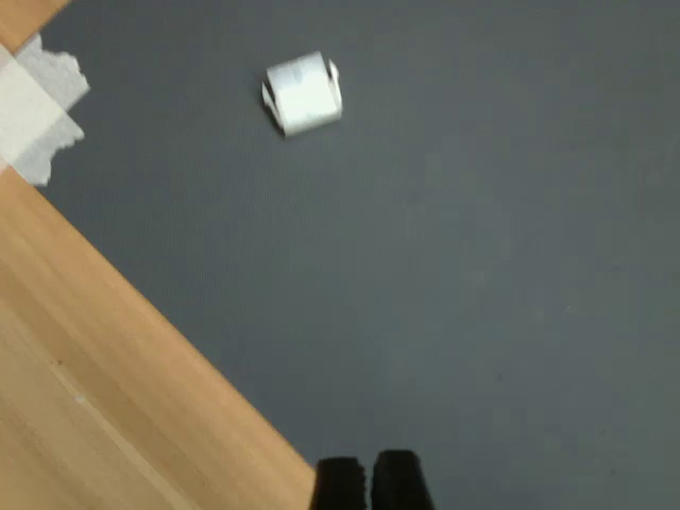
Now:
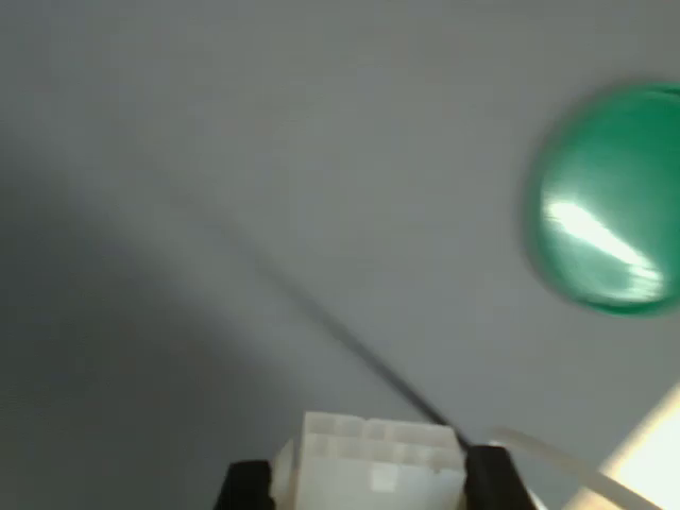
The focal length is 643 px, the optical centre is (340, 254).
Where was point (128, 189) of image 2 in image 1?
[557, 128]
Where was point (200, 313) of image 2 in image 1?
[610, 232]
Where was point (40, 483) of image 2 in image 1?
[480, 366]
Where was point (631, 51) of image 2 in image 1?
out of view
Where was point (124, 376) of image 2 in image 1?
[549, 280]
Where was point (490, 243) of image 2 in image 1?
out of view
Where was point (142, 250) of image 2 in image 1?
[566, 176]
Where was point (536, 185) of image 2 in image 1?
out of view
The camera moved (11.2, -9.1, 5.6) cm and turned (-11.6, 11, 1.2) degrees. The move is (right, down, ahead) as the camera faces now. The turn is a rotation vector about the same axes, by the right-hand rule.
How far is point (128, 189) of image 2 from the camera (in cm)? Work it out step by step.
Match in image 1: (557, 128)
Lens distortion: small
Corrected for the turn = (557, 128) rotated by (11.6, -11, -1.2) degrees = (431, -9)
Disparity in x = 431 - 128 = 303 px
Pixels from centre = 431 - 340 = 91 px
Depth = (focal length * move right - pixels from centre * move ahead) / disparity = (643 * 11.2 - 91 * 5.6) / 303 = (7201.6 - 509.6) / 303 = 6692 / 303 = 22.1 cm
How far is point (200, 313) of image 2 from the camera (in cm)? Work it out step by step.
Match in image 1: (610, 232)
Lens distortion: small
Corrected for the turn = (610, 232) rotated by (11.6, -11, -1.2) degrees = (477, 100)
Disparity in x = 477 - 200 = 277 px
Pixels from centre = 477 - 340 = 137 px
Depth = (focal length * move right - pixels from centre * move ahead) / disparity = (643 * 11.2 - 137 * 5.6) / 277 = (7201.6 - 767.2) / 277 = 6434.4 / 277 = 23.2 cm
